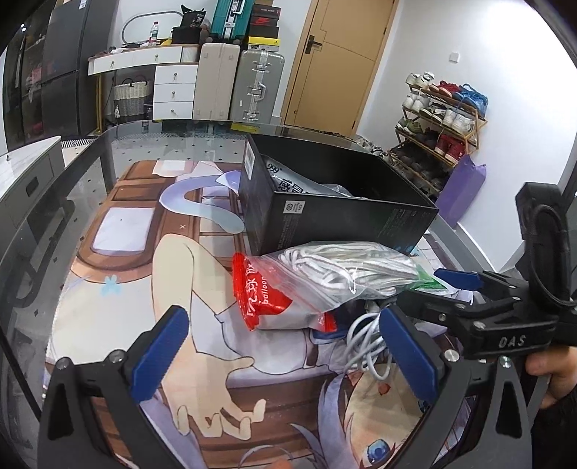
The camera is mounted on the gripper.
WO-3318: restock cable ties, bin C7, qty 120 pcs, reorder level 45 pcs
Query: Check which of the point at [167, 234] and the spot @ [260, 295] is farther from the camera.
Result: Looks like the point at [167, 234].
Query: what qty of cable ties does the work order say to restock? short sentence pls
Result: The work order says to restock 120 pcs.
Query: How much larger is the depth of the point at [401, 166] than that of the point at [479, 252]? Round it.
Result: That's about 55cm.
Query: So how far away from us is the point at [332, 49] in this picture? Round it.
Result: Estimated at 172cm.
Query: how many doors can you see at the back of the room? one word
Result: One
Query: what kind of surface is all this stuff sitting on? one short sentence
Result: It's on a glossy surface with a colourful cartoon-style print.
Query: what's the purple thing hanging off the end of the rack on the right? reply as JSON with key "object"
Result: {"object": "bag"}
